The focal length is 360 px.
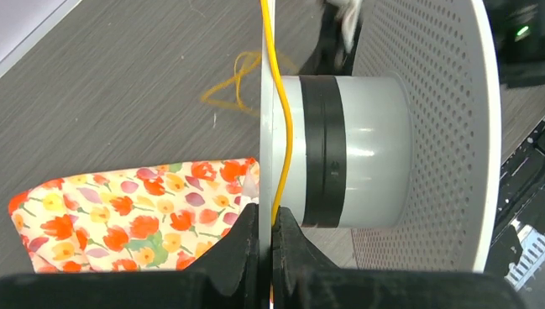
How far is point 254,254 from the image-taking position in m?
0.091

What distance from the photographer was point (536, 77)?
0.316 metres

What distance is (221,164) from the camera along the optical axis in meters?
0.551

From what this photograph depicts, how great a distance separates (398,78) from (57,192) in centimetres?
55.0

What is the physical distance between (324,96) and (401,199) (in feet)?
0.179

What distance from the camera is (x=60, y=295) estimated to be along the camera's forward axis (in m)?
0.032

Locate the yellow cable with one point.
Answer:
(289,130)

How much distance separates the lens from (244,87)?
594 mm

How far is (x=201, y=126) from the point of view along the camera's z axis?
0.586 m

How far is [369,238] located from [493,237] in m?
0.449

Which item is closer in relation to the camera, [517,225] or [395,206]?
[395,206]

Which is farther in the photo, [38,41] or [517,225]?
[38,41]

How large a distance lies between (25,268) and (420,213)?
0.629m

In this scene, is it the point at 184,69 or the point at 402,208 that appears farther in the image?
the point at 184,69

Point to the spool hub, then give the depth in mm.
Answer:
(352, 153), 149 mm

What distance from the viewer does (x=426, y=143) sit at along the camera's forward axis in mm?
136

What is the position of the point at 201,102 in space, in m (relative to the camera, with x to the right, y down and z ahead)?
(-0.116, -0.084, 0.593)

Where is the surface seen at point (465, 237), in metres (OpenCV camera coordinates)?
(0.059, 0.025, 0.109)

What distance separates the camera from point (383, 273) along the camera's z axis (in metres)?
0.033
